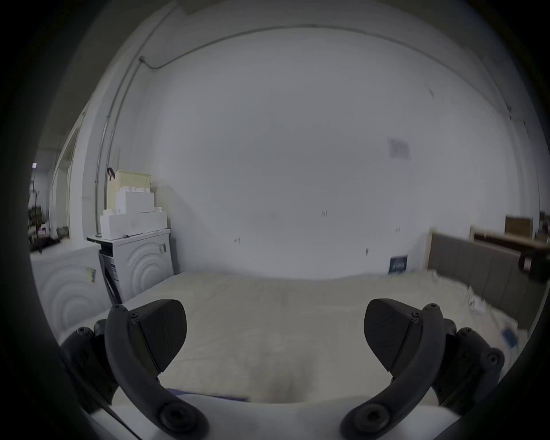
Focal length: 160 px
[request] I want the one farther from the camera, the surface at (169, 192) or the surface at (403, 157).
[reply] The surface at (169, 192) is deeper.
[request] Work out how far the surface at (231, 195) is from the camera's viewpoint.
[reply] About 1.187 metres.
[request] Next, the distance between the surface at (305, 99) and the surface at (225, 241).
[reply] Roughly 1.291 metres in a straight line.
[request] Estimate the true distance between the surface at (169, 192) and the surface at (318, 167).
[reply] The distance is about 1.299 metres.
